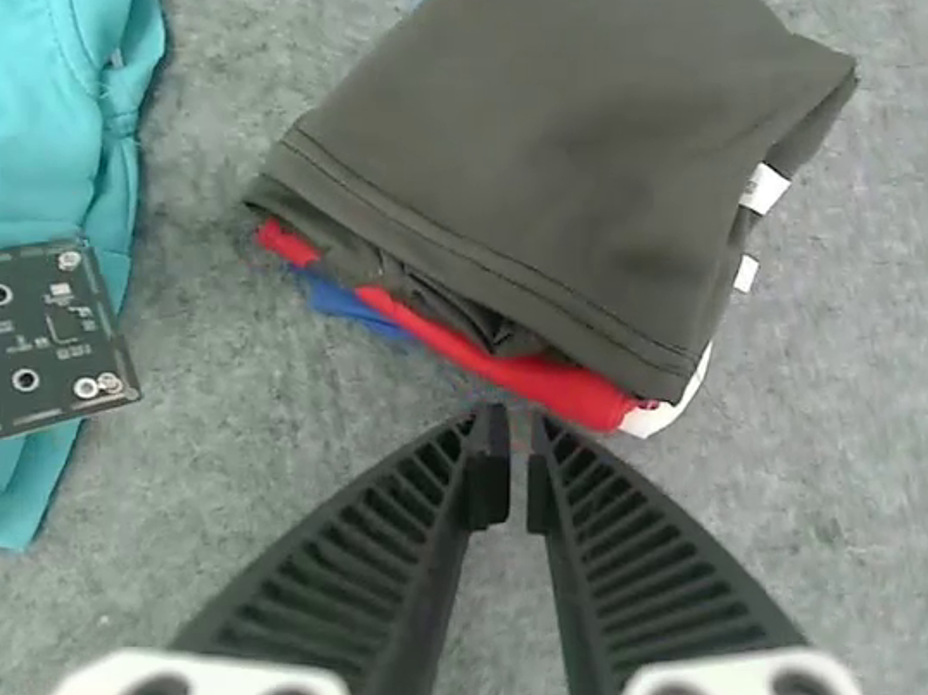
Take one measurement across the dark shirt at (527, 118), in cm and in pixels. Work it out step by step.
True size ~ 14.1 cm
Endpoints: (383, 36), (742, 240)
Apparent size = sqrt((742 - 383)**2 + (240 - 36)**2) = 413 px
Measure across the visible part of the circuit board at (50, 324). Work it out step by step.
True size ~ 3.7 cm
Endpoints: (37, 246), (67, 418)
Apparent size = sqrt((67 - 37)**2 + (418 - 246)**2) = 175 px
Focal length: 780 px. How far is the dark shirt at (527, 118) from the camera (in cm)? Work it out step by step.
Depth = focal length * true size / apparent size = 780 * 14.1 / 413 = 26.6 cm
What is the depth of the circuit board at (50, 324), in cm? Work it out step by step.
Depth = focal length * true size / apparent size = 780 * 3.7 / 175 = 16.5 cm
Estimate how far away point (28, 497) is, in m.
0.257
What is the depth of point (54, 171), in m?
0.265
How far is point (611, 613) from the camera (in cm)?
8.7
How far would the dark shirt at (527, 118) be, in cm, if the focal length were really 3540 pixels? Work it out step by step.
Depth = focal length * true size / apparent size = 3540 * 14.1 / 413 = 120.9 cm
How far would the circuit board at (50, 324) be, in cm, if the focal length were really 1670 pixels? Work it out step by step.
Depth = focal length * true size / apparent size = 1670 * 3.7 / 175 = 35.3 cm
